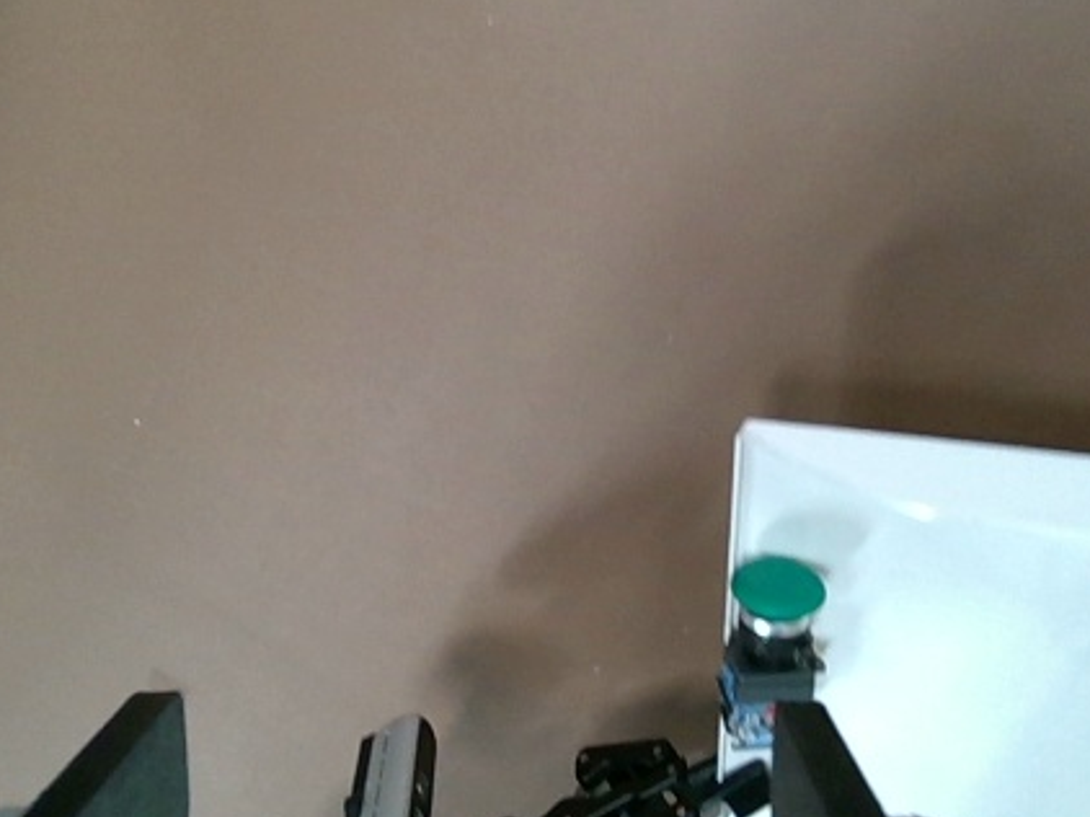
**Question:** Any idea how wide the green-capped button located at (773,588) is? Tell me briefly.
**Answer:** About 3.7 centimetres.

